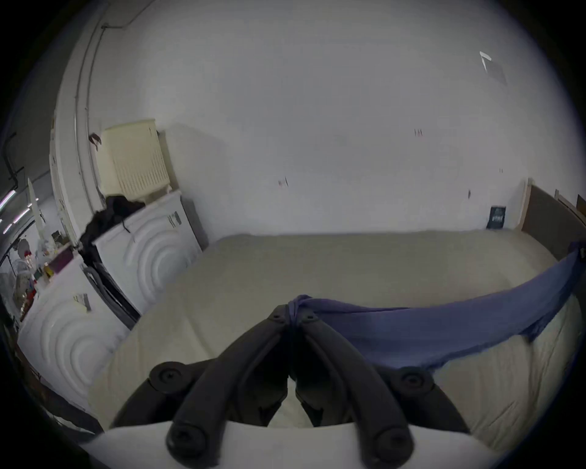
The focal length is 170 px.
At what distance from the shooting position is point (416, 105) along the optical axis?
471 millimetres

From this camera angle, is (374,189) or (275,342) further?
(374,189)

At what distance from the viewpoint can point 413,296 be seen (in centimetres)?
41.0

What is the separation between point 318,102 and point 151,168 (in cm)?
93.7

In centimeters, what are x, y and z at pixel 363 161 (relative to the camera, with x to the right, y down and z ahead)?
(30.2, -32.1, 66.8)

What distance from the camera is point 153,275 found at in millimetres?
650

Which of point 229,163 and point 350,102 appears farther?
point 229,163

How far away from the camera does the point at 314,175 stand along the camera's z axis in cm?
75.3

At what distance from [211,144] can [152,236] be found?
563mm

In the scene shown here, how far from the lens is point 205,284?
2.001 feet

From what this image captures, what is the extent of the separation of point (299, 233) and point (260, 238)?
0.21 meters

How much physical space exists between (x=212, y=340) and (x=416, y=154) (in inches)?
40.12

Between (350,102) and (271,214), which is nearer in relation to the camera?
(350,102)

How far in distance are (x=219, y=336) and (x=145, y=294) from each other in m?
0.53

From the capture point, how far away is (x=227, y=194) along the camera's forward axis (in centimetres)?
91.0

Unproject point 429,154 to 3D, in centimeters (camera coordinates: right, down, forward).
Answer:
(60.8, -36.1, 56.0)

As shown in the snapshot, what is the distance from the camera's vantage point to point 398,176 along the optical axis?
2.151ft

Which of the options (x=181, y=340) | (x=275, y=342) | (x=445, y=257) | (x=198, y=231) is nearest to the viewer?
(x=275, y=342)

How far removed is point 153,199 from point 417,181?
137.4 centimetres

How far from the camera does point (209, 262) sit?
29.58 inches

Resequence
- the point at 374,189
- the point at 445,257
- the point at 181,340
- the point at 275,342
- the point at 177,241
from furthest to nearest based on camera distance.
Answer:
the point at 177,241 → the point at 374,189 → the point at 445,257 → the point at 181,340 → the point at 275,342

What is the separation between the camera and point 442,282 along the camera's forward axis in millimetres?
413

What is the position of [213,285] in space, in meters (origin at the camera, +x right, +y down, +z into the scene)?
(-0.305, 0.194, 0.601)
